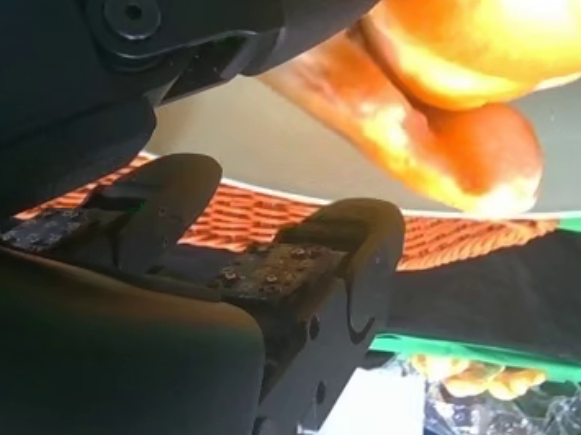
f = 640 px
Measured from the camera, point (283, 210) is 398 millimetres away.
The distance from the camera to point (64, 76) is 74 millimetres.
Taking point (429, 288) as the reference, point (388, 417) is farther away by 1031 millimetres.
